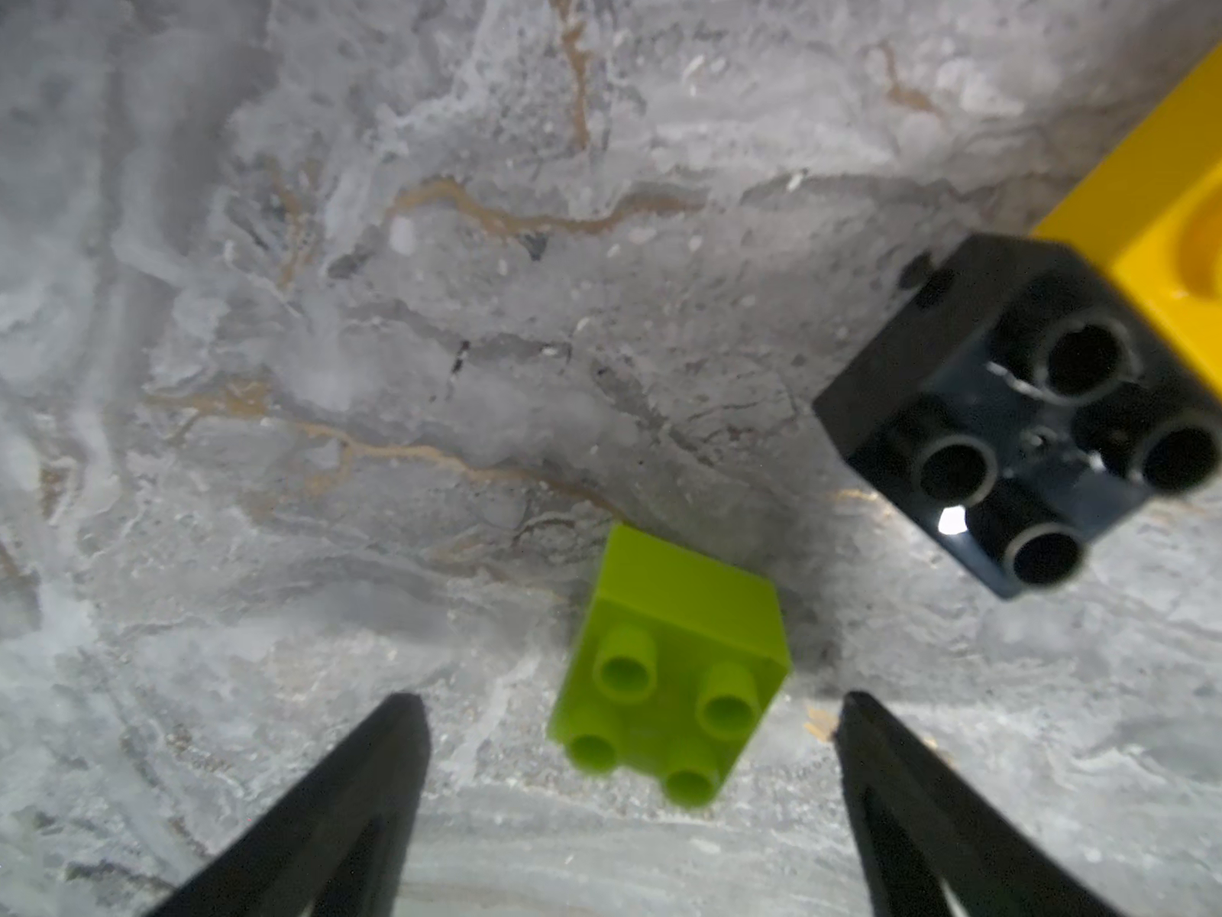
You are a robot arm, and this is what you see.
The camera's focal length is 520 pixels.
[request] I need the width of the lime lego brick at pixel <680, 663>.
(A) 54 millimetres
(B) 29 millimetres
[reply] B
[request] distance from camera to the lime lego brick at pixel <680, 663>?
(A) 137 millimetres
(B) 78 millimetres
[reply] B
